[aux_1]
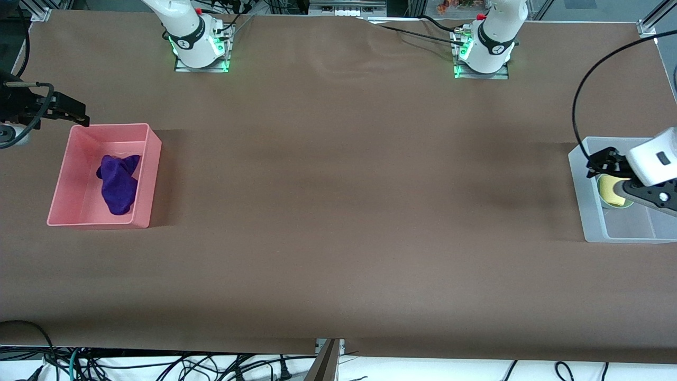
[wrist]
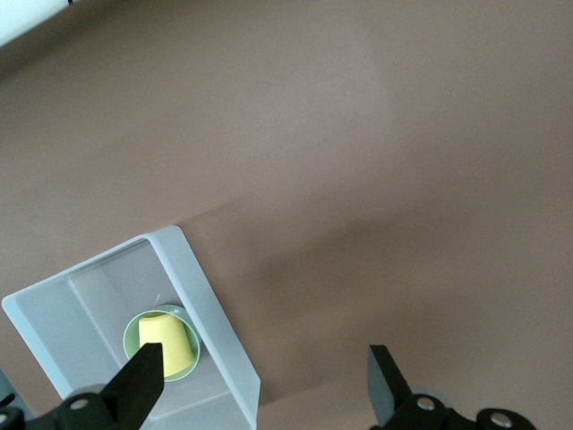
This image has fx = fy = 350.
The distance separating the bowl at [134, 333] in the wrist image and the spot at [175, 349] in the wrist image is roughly 77mm.
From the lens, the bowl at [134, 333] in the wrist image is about 550mm away.
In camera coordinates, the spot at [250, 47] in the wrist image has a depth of 462mm.
